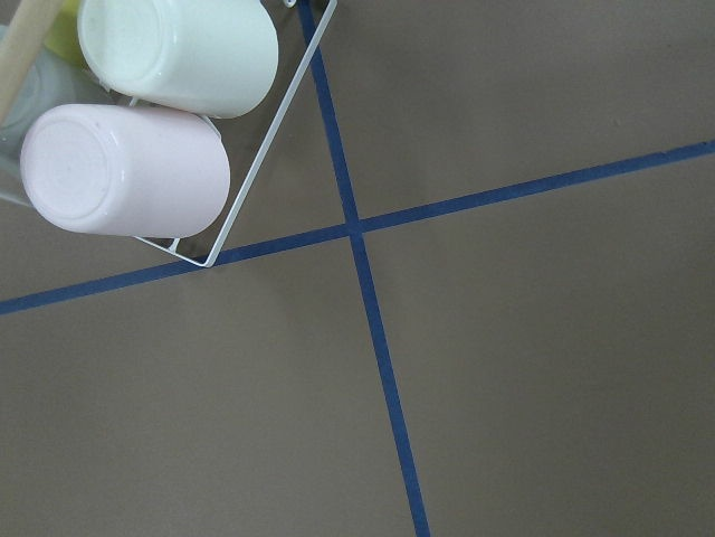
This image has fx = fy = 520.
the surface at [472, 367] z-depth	37.9 centimetres.
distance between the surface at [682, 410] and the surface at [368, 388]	22.7 centimetres.
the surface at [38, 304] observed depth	39.0 centimetres.
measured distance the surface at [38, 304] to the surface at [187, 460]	16.2 centimetres.
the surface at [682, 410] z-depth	37.3 centimetres.
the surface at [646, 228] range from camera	37.8 centimetres.
